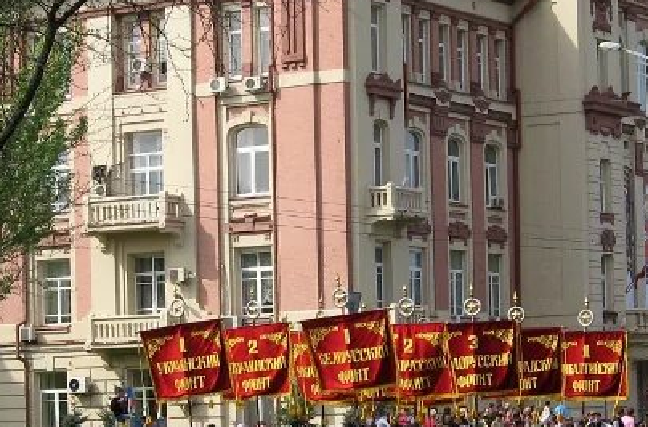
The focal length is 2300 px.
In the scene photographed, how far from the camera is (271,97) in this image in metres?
59.4

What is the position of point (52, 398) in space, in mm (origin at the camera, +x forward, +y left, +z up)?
(63340, 7485, -5102)

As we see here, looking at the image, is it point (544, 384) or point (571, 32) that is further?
point (571, 32)

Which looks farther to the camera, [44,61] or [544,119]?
[544,119]

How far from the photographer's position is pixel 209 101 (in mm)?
60144

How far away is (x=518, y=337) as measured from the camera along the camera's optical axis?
133 ft

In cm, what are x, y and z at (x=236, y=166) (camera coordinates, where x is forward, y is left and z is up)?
(6012, 228, 124)

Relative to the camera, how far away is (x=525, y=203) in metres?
67.0

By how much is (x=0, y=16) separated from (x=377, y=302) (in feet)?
84.8

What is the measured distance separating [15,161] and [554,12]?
21.9 m

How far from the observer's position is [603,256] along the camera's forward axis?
67.2m

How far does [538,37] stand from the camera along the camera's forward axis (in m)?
66.2

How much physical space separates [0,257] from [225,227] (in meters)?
11.7

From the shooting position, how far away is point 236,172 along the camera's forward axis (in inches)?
2367

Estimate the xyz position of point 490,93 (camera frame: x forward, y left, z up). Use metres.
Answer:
(65.46, -4.73, 3.41)

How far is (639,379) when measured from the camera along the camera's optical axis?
227 ft

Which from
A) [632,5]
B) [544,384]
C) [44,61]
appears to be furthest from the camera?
[632,5]

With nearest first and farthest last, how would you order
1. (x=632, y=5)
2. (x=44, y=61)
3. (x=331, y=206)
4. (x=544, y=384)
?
(x=44, y=61)
(x=544, y=384)
(x=331, y=206)
(x=632, y=5)

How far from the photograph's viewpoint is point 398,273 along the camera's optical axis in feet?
197

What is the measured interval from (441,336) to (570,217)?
26.4 m

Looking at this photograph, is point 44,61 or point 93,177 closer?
point 44,61

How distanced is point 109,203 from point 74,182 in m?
1.98

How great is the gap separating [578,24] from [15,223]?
22.3m
